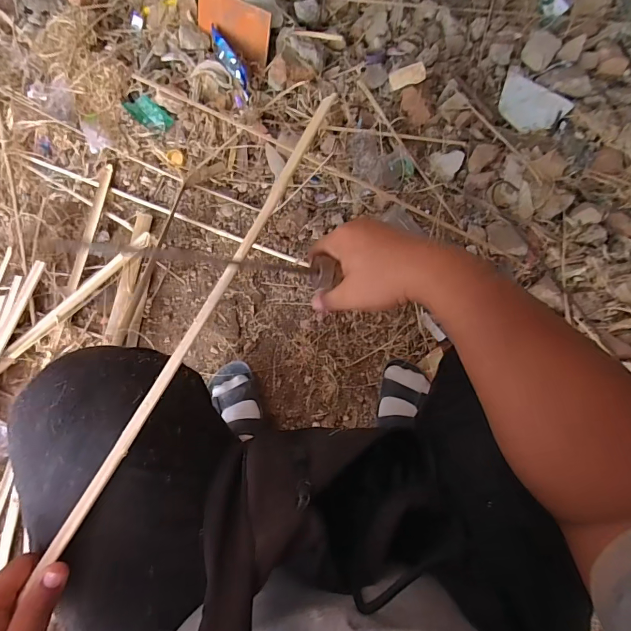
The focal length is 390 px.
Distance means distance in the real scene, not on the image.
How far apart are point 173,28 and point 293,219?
22.58 inches

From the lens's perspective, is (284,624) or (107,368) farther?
(107,368)

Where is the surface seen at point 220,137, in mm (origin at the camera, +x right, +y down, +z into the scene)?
(-219, -409, 897)

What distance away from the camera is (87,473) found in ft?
1.069

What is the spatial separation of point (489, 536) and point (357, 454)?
127 mm

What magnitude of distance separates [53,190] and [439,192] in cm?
87.4

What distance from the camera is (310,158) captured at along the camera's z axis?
35.13 inches

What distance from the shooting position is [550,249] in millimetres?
804

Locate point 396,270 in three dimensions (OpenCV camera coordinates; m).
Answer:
(0.065, -0.036, 0.314)

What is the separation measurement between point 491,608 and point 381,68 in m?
1.004

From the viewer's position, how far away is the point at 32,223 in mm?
867

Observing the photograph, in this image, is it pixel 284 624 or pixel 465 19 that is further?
pixel 465 19

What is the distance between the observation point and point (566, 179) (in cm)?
85.1

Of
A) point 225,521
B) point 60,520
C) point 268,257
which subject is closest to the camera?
point 225,521

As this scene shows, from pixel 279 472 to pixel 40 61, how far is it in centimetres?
112.4

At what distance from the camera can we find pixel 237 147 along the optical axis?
0.902 metres

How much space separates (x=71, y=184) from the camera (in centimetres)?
89.7

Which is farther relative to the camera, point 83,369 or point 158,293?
point 158,293

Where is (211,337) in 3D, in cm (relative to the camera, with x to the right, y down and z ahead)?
(-21.3, 4.4, 79.6)

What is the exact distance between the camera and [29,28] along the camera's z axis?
37.41 inches

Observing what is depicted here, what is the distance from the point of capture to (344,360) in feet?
2.607

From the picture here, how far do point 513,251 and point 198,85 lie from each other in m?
0.790

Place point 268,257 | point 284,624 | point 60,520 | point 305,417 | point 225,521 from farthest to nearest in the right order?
point 268,257 → point 305,417 → point 60,520 → point 225,521 → point 284,624
